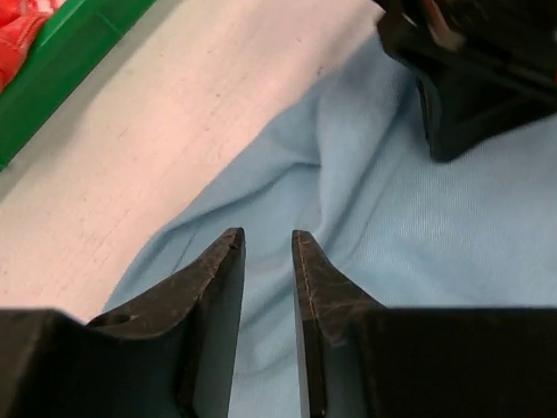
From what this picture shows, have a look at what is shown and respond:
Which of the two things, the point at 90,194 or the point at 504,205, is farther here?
the point at 90,194

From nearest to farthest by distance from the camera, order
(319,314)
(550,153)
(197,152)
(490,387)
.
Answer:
1. (490,387)
2. (319,314)
3. (550,153)
4. (197,152)

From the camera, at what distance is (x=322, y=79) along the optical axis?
29.2 centimetres

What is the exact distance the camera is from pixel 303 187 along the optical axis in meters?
0.29

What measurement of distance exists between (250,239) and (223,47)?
138 mm

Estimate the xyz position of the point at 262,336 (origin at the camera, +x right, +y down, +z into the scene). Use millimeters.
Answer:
(-10, 78, 276)

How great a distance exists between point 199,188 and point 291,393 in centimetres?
14.1

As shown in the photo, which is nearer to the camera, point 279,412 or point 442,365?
point 442,365

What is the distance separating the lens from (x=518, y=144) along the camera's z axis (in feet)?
0.87

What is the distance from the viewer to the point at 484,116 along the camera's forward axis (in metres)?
0.22

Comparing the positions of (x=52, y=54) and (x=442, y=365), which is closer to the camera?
(x=442, y=365)

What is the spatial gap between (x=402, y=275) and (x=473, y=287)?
41 millimetres

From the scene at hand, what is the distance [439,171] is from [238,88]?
144mm

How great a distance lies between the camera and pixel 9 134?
306 millimetres

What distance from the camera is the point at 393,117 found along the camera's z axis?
27.5 cm

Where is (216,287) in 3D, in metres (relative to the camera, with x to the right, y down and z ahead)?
(-0.014, 0.018, 0.105)

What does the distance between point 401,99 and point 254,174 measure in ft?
0.34

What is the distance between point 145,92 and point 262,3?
10.5 cm

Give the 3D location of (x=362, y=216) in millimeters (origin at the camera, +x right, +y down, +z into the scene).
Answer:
(52, 5, 275)

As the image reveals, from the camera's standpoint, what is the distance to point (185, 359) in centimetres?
7.7

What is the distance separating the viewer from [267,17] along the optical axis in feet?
1.01

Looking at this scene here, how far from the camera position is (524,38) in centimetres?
16.1

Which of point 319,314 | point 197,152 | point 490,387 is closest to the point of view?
point 490,387
